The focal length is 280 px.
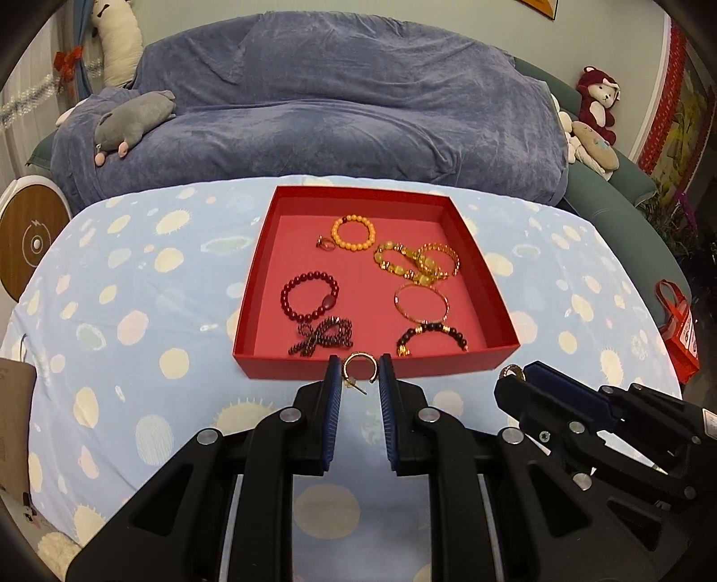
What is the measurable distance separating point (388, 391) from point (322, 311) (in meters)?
0.186

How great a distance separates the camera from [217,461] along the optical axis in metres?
0.058

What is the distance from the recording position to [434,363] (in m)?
0.215

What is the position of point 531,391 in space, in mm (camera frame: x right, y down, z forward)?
(74, 43, 96)

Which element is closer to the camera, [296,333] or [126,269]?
[296,333]

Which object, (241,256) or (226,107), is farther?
(226,107)

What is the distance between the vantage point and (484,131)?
0.911 meters

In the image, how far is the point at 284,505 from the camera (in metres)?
0.048

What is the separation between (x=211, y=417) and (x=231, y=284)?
0.492ft

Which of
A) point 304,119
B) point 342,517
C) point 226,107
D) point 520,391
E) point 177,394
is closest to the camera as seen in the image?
point 520,391

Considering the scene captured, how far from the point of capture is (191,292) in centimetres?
27.3

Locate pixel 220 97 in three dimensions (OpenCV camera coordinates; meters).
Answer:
(-0.647, -0.904, 0.930)

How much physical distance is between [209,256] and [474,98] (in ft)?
4.248

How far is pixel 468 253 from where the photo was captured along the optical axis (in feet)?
1.028

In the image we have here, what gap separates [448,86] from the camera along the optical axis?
3.186 feet

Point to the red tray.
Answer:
[501,308]

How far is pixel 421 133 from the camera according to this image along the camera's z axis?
832mm

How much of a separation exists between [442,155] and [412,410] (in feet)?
3.088
